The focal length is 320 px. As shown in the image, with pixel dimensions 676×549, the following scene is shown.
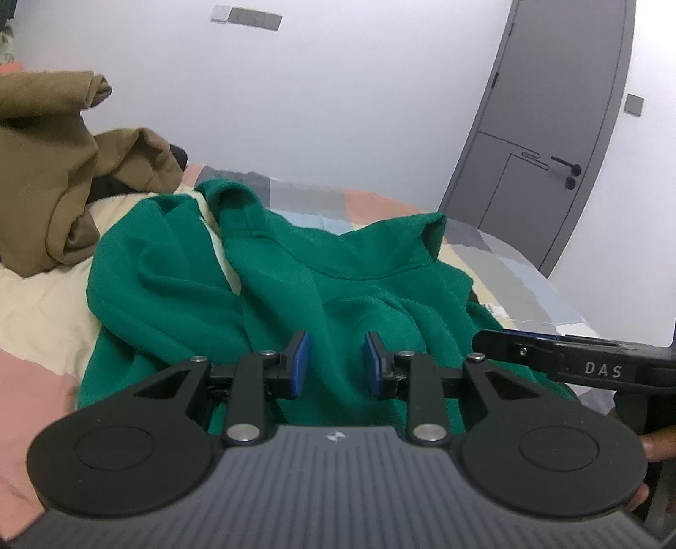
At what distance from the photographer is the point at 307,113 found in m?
1.500

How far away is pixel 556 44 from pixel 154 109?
2097 millimetres

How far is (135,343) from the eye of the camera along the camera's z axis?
204 millimetres

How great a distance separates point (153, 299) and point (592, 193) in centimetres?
141.8

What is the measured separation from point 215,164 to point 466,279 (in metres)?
1.466

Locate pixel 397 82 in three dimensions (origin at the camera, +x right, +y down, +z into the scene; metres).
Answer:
(0.330, -0.994, 1.482)

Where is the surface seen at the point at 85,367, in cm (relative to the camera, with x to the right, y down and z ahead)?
(-22.0, 8.8, 20.3)

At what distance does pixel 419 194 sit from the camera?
73.53 inches

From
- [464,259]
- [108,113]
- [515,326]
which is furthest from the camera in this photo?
[108,113]

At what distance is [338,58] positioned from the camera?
1366mm

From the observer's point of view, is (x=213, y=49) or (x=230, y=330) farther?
(x=213, y=49)

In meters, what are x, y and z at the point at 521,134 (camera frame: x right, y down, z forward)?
(0.938, -0.671, 1.310)

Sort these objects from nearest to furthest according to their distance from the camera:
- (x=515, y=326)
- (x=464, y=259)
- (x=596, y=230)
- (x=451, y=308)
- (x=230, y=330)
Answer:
(x=230, y=330), (x=451, y=308), (x=515, y=326), (x=464, y=259), (x=596, y=230)

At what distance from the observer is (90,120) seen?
3.851 feet

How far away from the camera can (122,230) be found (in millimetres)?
274

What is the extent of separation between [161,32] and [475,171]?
185.2 cm

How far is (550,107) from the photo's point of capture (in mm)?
1121

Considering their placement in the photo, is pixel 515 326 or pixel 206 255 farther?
pixel 515 326

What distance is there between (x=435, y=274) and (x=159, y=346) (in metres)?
0.328

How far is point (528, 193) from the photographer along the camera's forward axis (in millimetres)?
1275

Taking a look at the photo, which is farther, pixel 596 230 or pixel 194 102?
pixel 194 102

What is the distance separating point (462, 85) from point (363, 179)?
840 millimetres

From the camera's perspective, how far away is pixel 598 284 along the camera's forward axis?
0.895 metres
